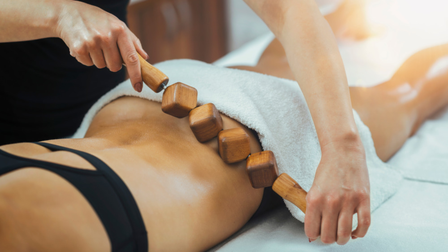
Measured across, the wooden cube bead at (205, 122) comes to 4.4cm.
